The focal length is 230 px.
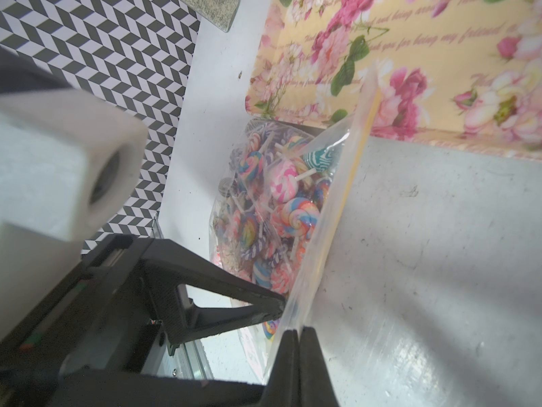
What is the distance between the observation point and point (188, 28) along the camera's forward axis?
1.865ft

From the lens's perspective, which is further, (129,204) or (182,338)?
(129,204)

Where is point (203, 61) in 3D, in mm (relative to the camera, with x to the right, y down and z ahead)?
(-132, -263, 466)

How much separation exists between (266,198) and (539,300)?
0.475ft

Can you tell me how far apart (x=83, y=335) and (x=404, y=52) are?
0.193m

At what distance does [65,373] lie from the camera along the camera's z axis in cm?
7.1

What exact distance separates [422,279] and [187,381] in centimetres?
10.7

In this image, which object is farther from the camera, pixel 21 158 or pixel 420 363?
pixel 420 363

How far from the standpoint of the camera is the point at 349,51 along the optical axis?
0.526 ft

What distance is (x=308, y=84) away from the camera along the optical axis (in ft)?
0.621

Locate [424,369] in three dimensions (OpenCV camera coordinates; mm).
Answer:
(70, 71, 98)

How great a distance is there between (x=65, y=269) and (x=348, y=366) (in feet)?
0.485

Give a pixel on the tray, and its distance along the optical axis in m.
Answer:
(471, 70), 0.100 m

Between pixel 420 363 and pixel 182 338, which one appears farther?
pixel 182 338

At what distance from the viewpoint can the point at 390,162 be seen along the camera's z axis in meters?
0.126

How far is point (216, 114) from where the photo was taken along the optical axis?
0.361 metres

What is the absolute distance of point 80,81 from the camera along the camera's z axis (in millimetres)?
517

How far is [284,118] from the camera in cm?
19.2
